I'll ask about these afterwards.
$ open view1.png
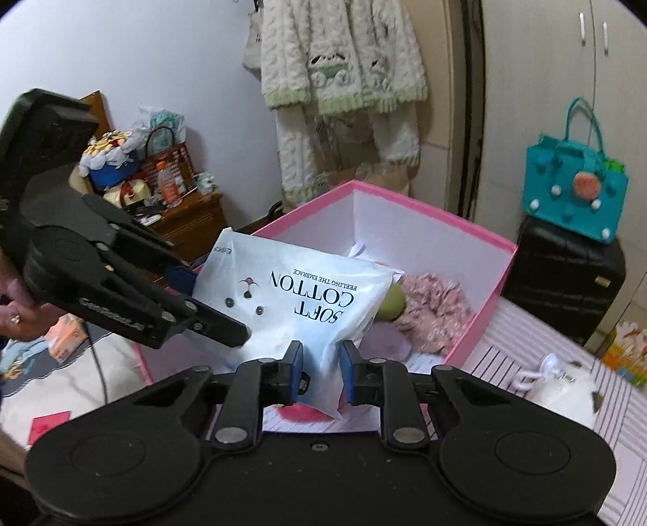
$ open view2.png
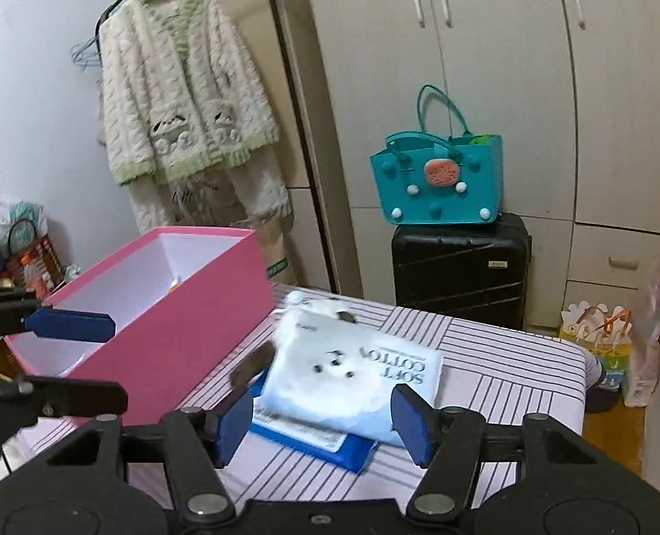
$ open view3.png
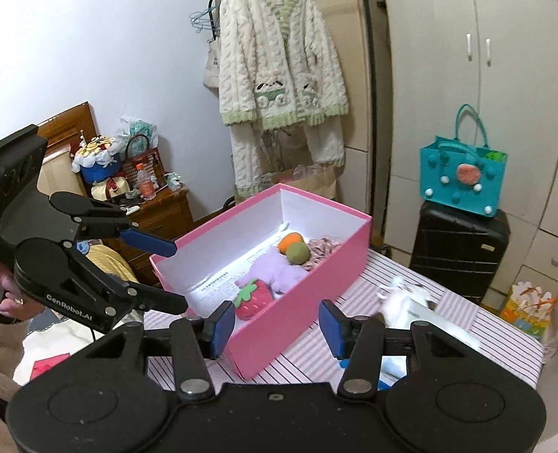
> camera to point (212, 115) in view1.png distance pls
1.187 meters.
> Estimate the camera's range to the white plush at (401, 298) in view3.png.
0.329 meters.
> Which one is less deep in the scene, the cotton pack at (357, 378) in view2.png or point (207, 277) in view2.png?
The cotton pack at (357, 378) in view2.png.
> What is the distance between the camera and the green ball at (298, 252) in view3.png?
0.462 meters.
